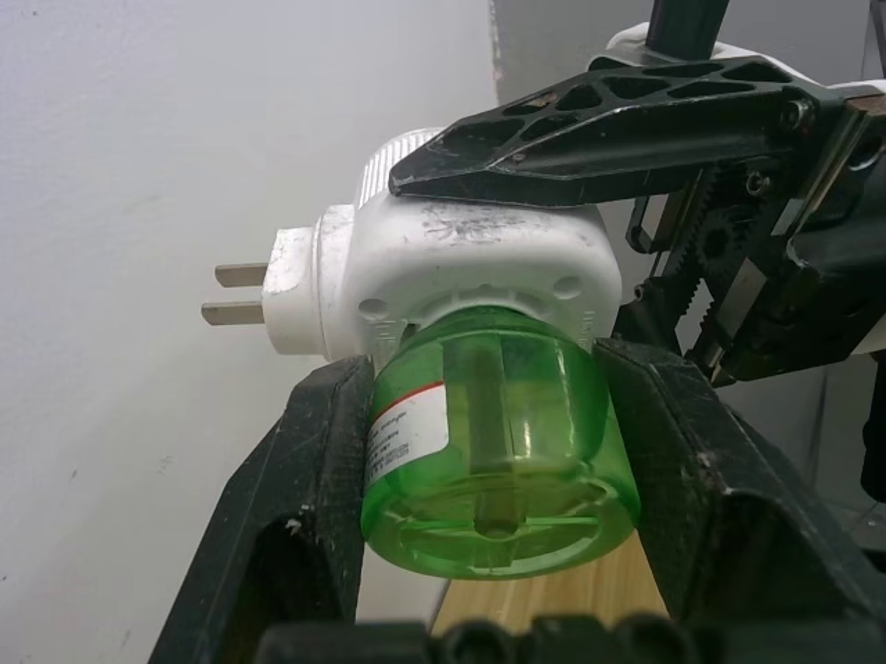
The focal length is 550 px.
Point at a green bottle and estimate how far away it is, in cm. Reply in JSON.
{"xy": [500, 477], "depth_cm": 7.0}
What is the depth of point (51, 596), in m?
0.193
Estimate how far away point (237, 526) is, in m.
0.061
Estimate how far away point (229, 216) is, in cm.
28.0
